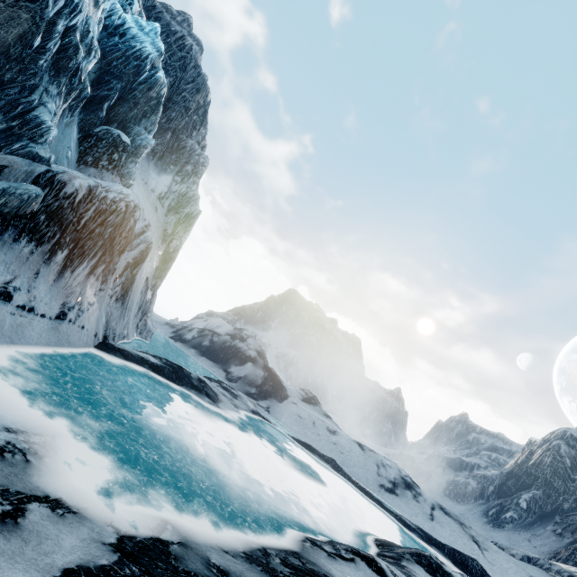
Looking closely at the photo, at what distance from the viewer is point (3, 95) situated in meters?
8.13

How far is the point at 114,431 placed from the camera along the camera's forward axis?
24.6 feet

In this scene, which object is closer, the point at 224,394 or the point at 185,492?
the point at 185,492

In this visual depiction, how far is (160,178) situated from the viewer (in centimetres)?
2330

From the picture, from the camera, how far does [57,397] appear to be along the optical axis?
731 cm

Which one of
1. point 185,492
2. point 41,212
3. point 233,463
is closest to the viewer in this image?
point 185,492

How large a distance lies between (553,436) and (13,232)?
2709 inches

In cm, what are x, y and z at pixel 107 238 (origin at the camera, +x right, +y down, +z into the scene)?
(-713, -197, 1138)

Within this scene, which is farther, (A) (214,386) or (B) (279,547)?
(A) (214,386)

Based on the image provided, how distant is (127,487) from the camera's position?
583 cm

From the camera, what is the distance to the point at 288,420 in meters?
29.2

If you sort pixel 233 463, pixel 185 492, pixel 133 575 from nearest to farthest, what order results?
pixel 133 575
pixel 185 492
pixel 233 463

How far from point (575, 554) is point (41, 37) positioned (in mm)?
53614

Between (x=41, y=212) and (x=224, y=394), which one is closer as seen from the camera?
(x=41, y=212)

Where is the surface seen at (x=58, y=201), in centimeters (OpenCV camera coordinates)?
(-736, -278, 922)

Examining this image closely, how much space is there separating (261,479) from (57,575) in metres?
9.61

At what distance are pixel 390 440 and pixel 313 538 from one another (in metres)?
79.5

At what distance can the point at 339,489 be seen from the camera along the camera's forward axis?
59.6ft

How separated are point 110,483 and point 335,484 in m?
17.4

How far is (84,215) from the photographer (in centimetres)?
1024

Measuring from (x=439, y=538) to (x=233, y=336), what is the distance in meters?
27.6

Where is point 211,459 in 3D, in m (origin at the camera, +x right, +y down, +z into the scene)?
(-2.68, 5.94, 10.02)

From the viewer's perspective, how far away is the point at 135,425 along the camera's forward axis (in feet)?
28.6
